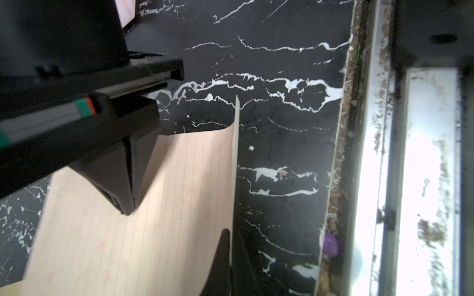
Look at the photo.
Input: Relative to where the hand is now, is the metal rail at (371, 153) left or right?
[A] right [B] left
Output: [A]
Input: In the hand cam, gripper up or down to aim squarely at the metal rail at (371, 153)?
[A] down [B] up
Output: [B]
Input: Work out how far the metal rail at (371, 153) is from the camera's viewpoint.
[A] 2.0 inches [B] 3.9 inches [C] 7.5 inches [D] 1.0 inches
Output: [B]
